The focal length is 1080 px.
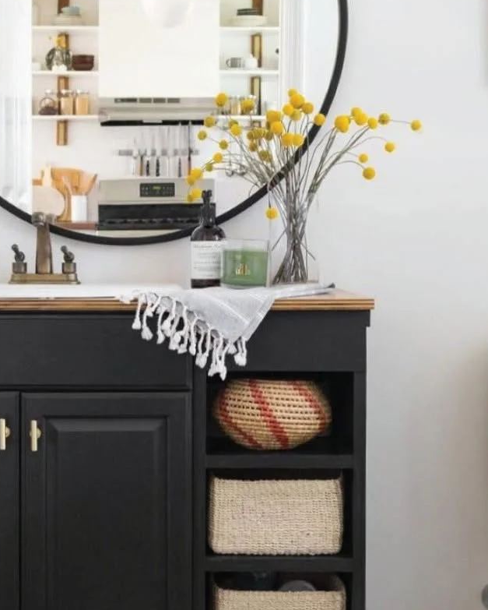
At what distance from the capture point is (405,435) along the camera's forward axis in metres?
2.52

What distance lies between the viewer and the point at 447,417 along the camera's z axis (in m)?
2.51

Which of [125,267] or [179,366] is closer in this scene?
[179,366]

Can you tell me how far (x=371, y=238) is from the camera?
8.19ft

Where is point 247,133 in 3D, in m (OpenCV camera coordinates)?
(0.01, -0.38, 2.43)

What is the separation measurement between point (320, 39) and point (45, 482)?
3.81ft

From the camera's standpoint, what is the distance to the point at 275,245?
2.49 meters

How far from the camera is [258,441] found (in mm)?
2080

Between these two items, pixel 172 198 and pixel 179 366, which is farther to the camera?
pixel 172 198

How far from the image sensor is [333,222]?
2.50 m

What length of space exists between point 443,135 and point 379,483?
815 millimetres

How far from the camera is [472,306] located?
2505 millimetres

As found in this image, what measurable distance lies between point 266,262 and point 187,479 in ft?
1.56

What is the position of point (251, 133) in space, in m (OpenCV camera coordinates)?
(0.02, -0.37, 2.37)

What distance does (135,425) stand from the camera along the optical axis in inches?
80.3

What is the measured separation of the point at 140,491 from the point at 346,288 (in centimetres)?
74

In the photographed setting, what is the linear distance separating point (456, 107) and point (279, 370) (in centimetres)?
84

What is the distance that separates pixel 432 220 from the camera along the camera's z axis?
2.50 metres

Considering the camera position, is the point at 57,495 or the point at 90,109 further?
the point at 90,109

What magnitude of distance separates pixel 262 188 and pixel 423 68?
18.1 inches

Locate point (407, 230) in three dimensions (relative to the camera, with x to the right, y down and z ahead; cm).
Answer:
(38, -17, 250)
